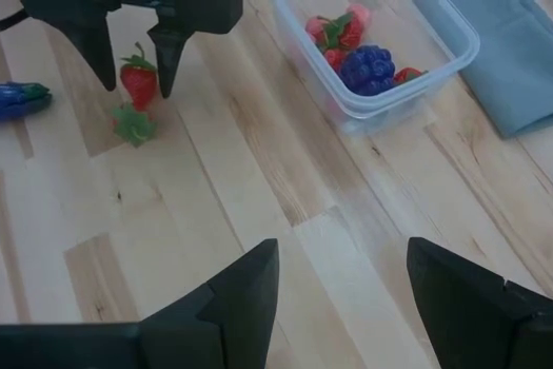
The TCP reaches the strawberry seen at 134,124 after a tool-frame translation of 166 millimeters to the left, 6 millimeters up and 201 millimeters forward.
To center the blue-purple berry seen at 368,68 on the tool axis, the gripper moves 36 millimeters to the right and 52 millimeters up.
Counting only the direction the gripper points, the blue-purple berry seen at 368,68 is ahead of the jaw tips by 215 millimeters.
